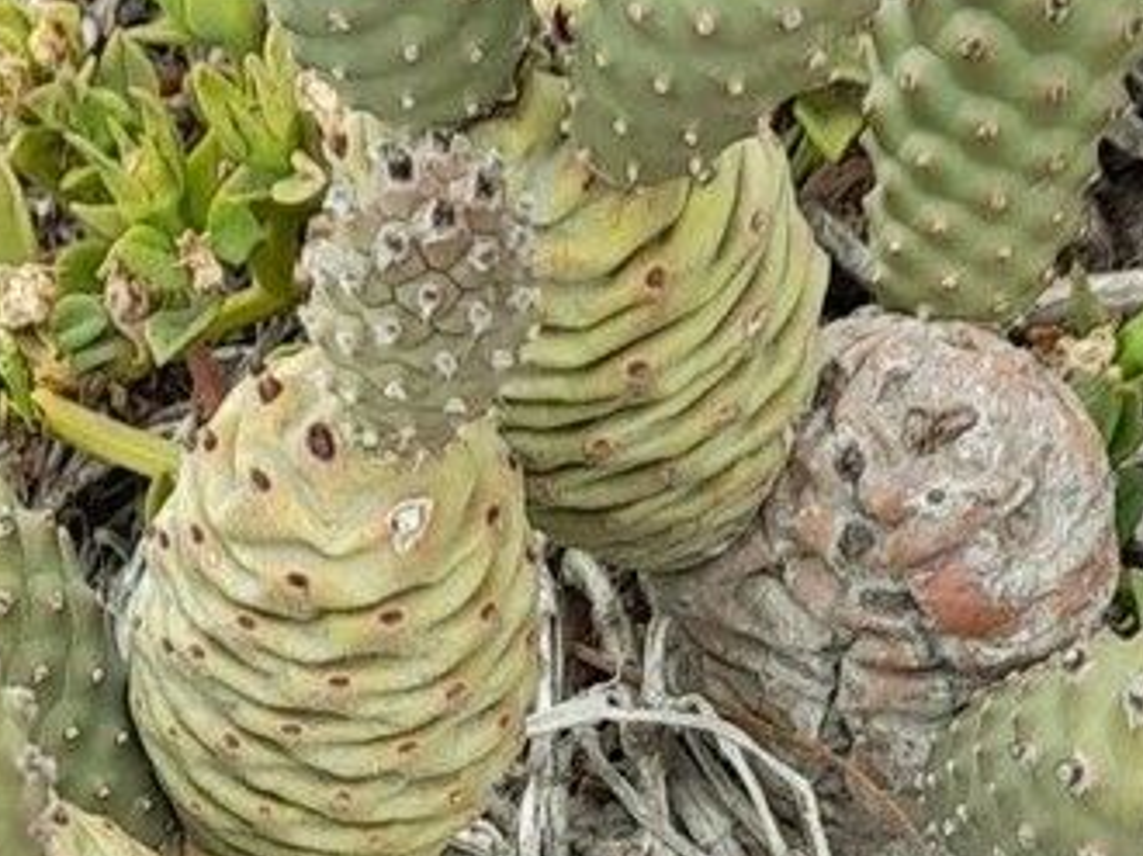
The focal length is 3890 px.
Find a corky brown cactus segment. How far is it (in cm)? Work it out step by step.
Position in the image: (905, 549)
Edges: (760, 729), (1047, 372)
Size in the image = √((1047 - 760)² + (729 - 372)²) = 458 px
Real size ≈ 4.8 cm
Distance = focal length × real size / size in the image = 3890 × 4.8 / 458 = 40.8 cm
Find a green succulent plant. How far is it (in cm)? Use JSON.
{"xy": [88, 240], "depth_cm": 47.1}
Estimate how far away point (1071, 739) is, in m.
0.37
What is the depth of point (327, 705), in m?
0.35
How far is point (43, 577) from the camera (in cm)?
36.9
